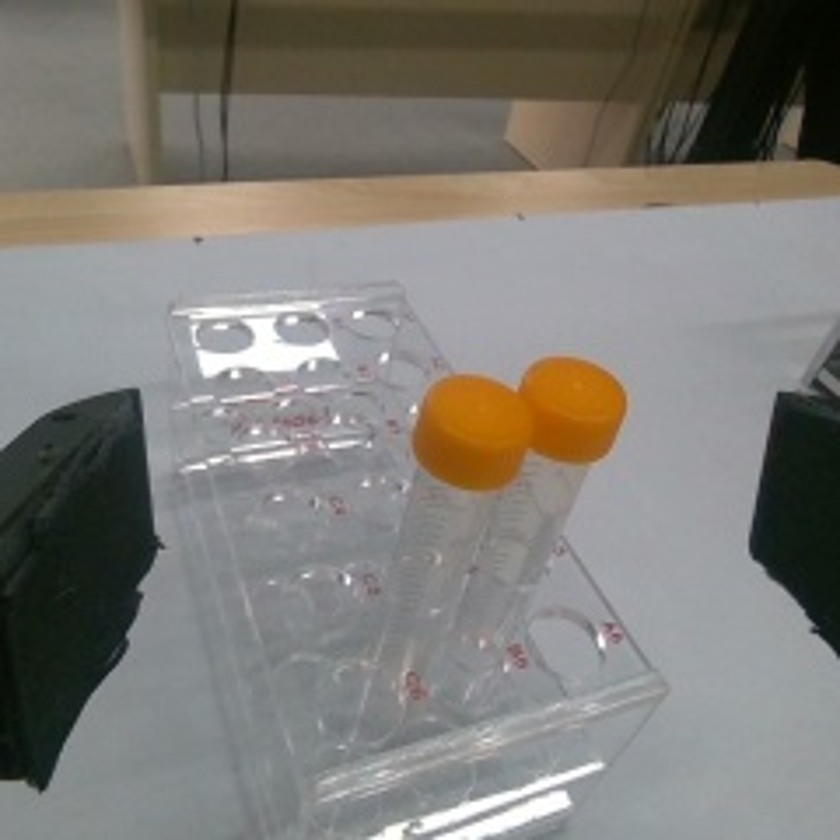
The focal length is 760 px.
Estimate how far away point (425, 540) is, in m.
0.155
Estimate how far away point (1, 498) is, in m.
0.071
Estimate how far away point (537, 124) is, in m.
2.132
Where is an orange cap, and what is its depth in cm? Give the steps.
Position in the image: (470, 439)
Edge pixels: (420, 411), (524, 452)
Span in the image = √((524 − 420)² + (452 − 411)²) = 112 px
Real span ≈ 2.0 cm
Depth = focal length × real span ÷ span in the image = 760 × 2.0 ÷ 112 = 13.6 cm
